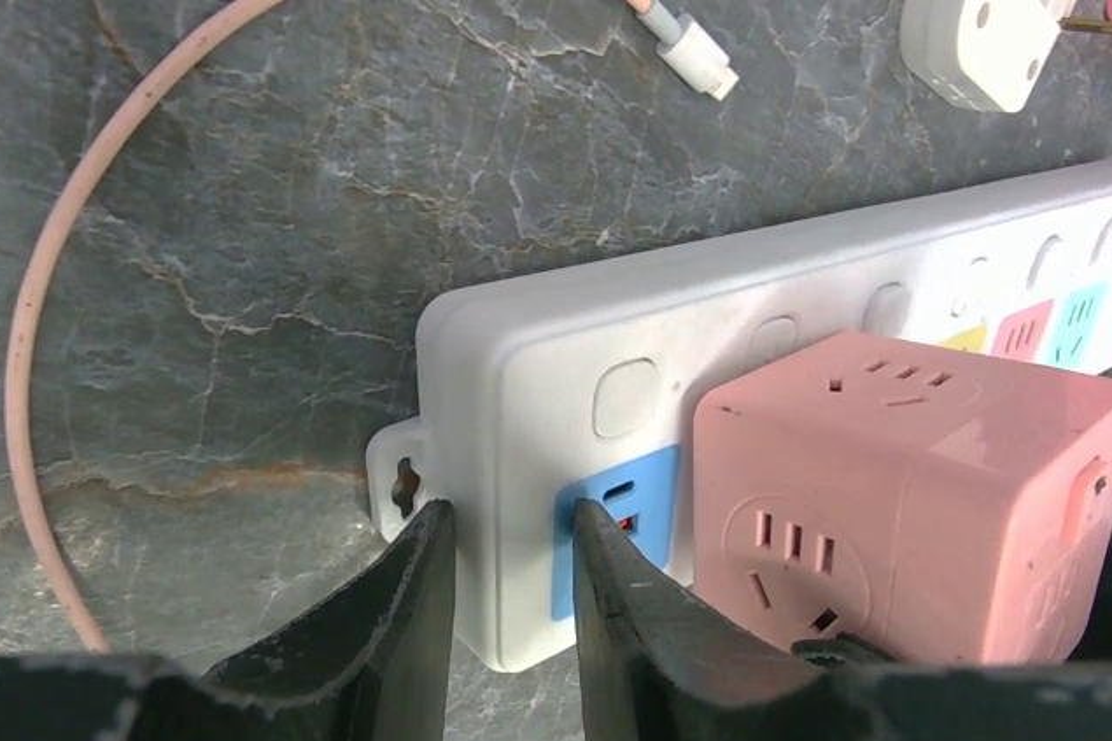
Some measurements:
Which word wrongly describes where the white power strip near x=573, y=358 is relative to the pink cube-shaped plastic plug adapter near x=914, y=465, left or right?
Options: left | right
Answer: right
Suppose someone pokes the pink cube-shaped plastic plug adapter so it slides left in the picture; does it go toward the centre or away from the centre of the frame?
Options: away from the centre | toward the centre
Answer: toward the centre
